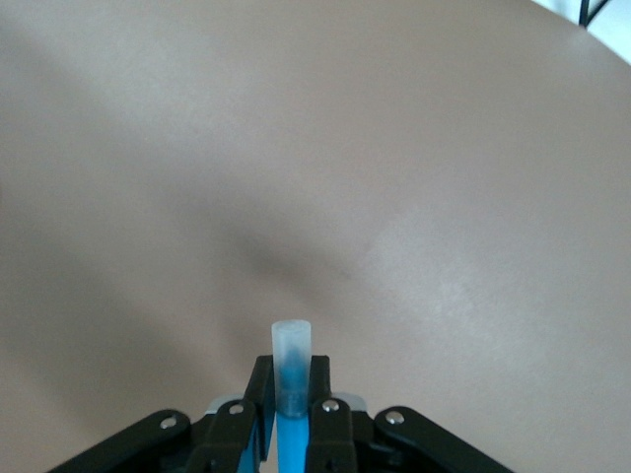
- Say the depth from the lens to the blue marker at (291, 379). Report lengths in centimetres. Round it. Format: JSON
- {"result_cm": 14}
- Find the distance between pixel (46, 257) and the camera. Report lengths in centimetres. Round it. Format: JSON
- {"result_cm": 40}
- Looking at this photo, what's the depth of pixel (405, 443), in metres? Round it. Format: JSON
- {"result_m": 0.10}
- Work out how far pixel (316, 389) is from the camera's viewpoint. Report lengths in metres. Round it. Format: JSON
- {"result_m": 0.13}
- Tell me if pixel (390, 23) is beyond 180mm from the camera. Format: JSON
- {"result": true}
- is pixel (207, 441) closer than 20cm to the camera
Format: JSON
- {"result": true}
